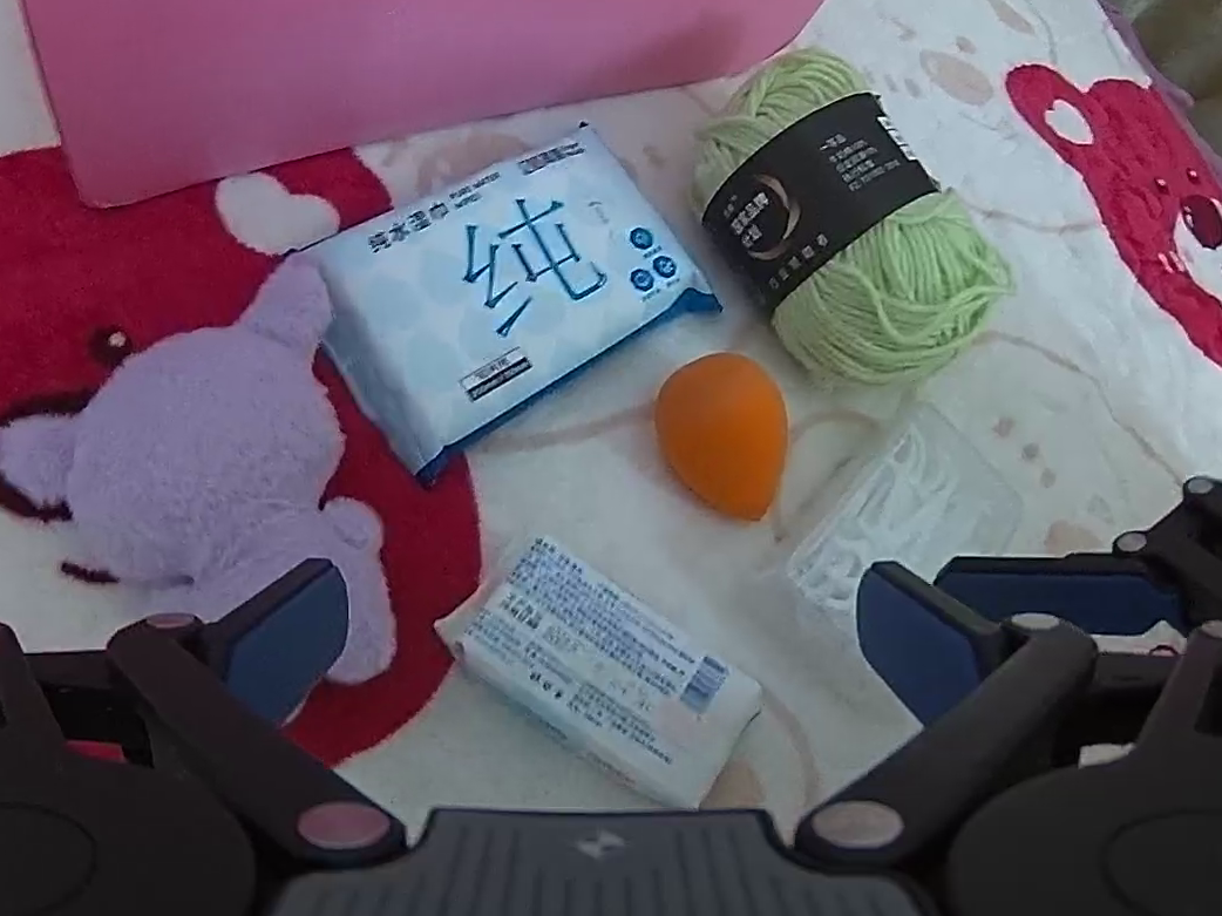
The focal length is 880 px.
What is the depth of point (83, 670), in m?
0.08
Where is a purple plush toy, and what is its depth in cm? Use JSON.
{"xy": [191, 472], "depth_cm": 19.7}
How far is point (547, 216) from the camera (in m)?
0.28
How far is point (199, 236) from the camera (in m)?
0.26
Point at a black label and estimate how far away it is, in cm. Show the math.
Location: (823, 181)
Edge pixels: (771, 138), (849, 243)
Size in the image = sqrt((849 - 771)^2 + (243 - 138)^2) = 131 px
Physical size ≈ 4.2 cm
Depth = focal length * physical size / size in the image = 880 * 4.2 / 131 = 28.2 cm
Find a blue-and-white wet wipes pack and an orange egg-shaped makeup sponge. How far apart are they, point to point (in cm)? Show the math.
Blue-and-white wet wipes pack: at (472, 297), depth ≈ 26.5 cm
Orange egg-shaped makeup sponge: at (719, 413), depth ≈ 25.6 cm
Offset in the image plane ≈ 8.2 cm
Depth offset = 26.5 - 25.6 = 0.9 cm
Total distance = sqrt(offset in the image plane^2 + depth offset^2) = sqrt(8.2^2 + 0.9^2) = 8.2 cm
